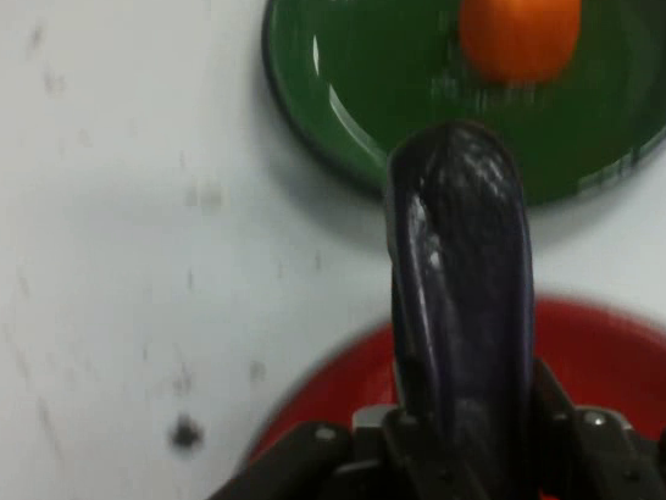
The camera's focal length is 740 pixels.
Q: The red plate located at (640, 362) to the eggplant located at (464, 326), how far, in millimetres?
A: approximately 172mm
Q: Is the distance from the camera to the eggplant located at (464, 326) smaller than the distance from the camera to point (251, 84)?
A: yes
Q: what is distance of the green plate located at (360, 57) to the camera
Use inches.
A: approximately 15.7in
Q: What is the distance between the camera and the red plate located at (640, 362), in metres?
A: approximately 0.297m
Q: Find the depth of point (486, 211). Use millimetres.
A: approximately 163mm
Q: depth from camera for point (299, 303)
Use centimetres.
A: approximately 35.4cm
